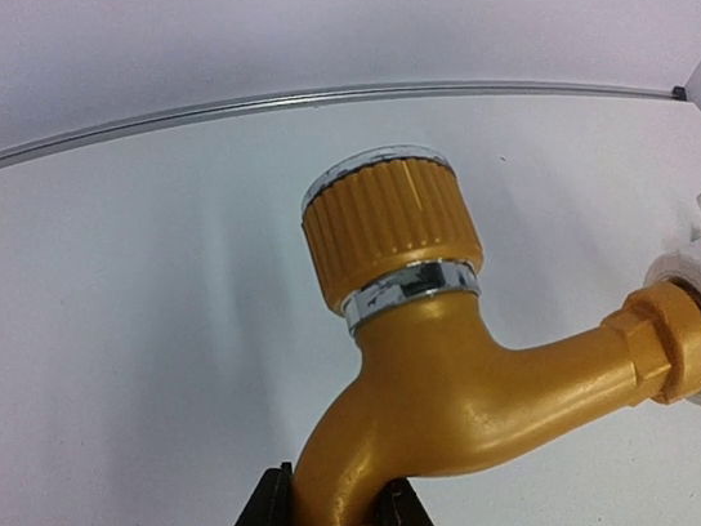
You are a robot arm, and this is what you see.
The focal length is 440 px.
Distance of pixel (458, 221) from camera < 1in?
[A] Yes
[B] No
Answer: B
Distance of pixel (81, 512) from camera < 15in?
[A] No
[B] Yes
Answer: B
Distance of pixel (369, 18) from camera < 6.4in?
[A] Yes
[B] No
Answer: B
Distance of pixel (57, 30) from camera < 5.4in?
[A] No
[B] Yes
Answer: A
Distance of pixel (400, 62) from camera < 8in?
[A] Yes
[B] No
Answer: B
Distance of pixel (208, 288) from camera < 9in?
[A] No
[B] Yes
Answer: A
